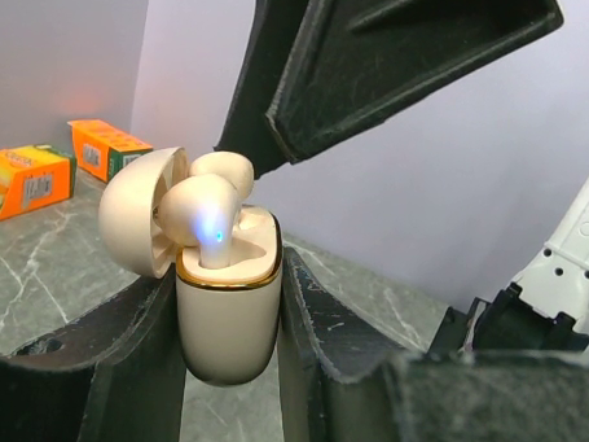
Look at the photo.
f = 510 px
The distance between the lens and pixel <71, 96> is 86 cm.
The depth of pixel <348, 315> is 10 cm.
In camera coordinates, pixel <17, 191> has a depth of 65 cm.
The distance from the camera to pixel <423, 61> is 13 cm.
